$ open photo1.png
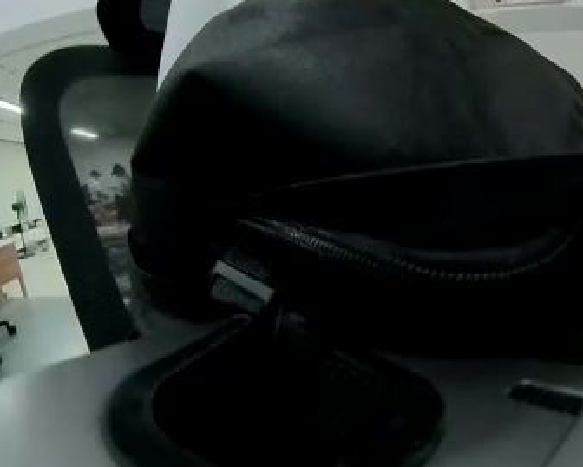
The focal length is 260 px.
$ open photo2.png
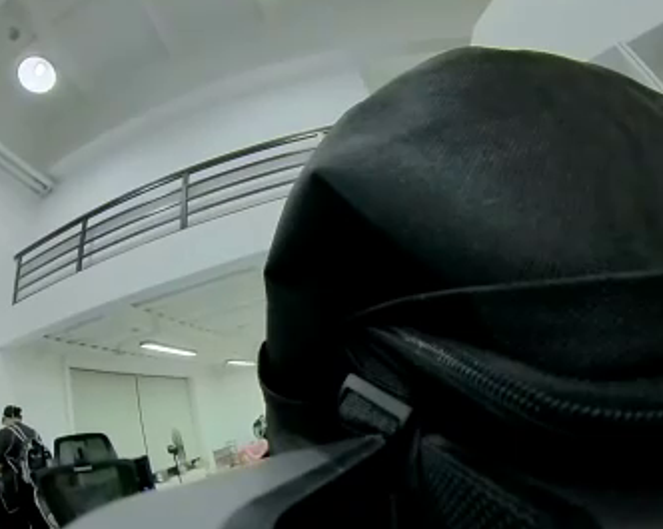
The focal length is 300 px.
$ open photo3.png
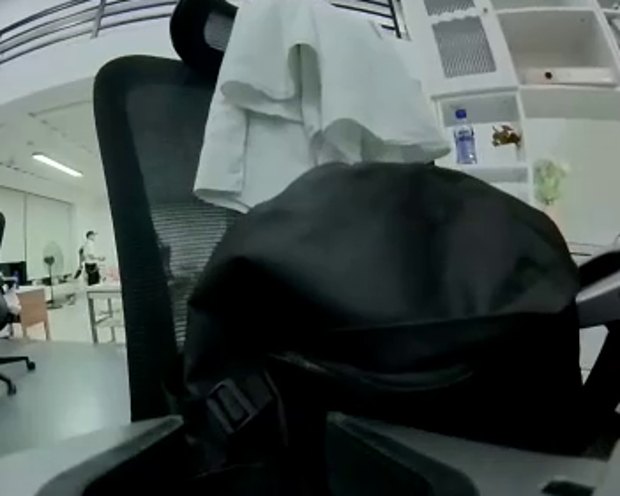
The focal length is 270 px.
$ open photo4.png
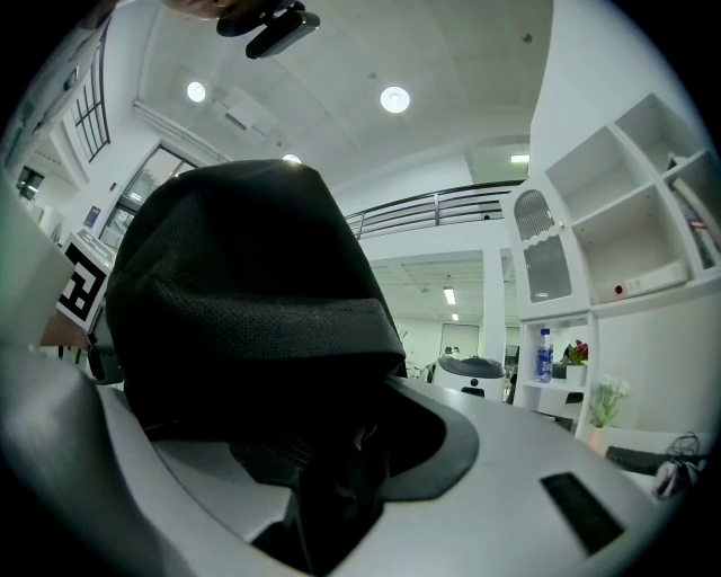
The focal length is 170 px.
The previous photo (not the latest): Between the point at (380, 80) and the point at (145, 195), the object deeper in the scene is the point at (380, 80).
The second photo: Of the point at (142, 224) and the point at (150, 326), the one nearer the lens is the point at (142, 224).
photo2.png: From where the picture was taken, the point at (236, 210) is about 115.2 inches away.
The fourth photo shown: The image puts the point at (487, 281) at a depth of 70.1 inches.
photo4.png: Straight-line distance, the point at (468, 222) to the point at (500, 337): 61.5 inches.
